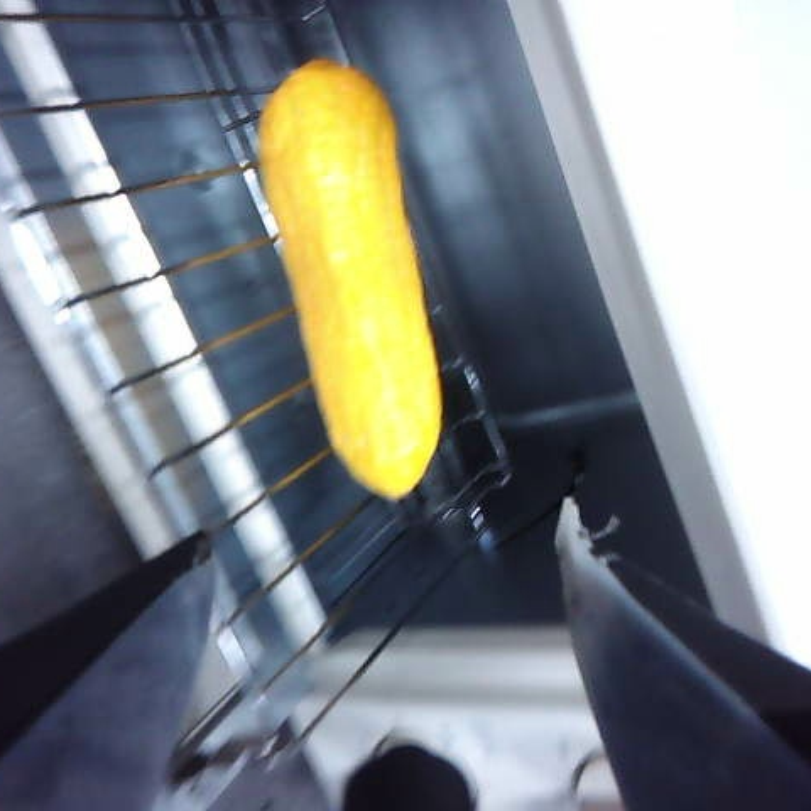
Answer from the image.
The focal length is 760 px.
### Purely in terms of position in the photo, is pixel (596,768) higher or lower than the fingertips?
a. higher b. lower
b.

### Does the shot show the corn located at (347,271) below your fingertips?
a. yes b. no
b.

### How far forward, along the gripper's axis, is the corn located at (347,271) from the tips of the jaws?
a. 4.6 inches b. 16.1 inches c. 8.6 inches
a.

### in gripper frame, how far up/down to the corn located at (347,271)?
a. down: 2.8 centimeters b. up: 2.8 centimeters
b.

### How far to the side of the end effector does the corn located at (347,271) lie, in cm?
left: 1.5 centimeters

